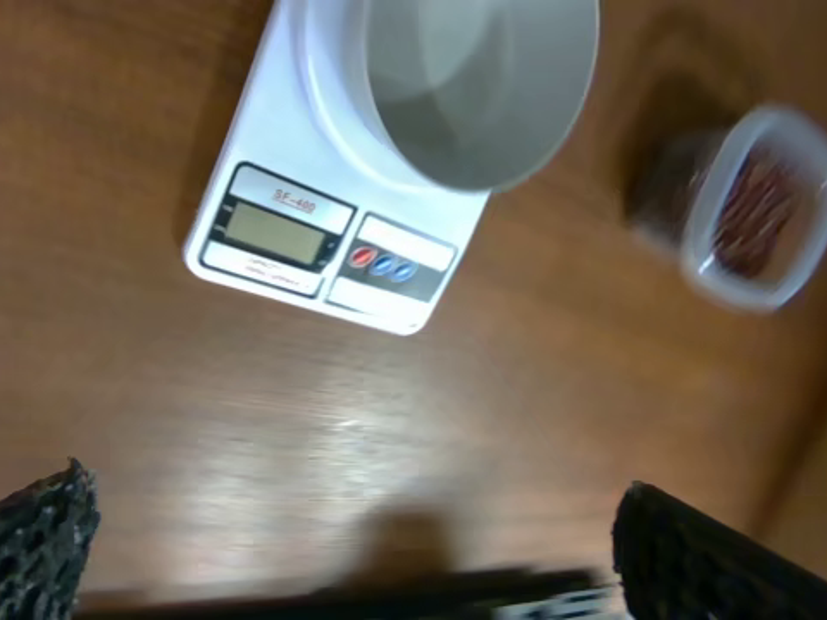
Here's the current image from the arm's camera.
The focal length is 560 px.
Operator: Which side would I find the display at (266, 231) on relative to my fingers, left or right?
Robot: left
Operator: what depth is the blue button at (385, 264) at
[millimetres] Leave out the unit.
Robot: 318
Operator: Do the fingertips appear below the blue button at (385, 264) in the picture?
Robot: yes
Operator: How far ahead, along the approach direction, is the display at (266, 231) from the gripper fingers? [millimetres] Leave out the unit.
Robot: 198
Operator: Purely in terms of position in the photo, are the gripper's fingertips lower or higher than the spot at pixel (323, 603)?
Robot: higher
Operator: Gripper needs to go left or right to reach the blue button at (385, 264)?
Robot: right
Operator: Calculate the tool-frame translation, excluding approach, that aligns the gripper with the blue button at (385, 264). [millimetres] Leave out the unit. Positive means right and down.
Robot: [12, 44]
